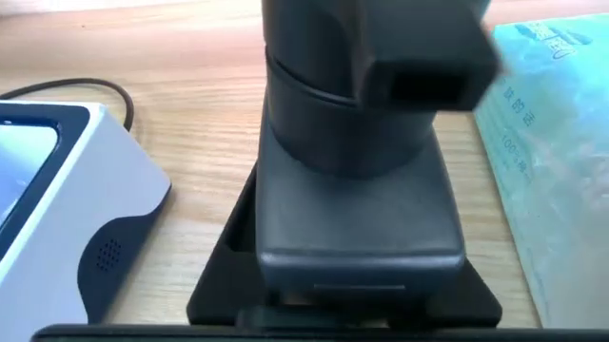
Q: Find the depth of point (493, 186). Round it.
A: About 6 in.
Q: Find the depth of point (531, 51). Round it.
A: About 6 in.
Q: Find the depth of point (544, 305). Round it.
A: About 5 in.
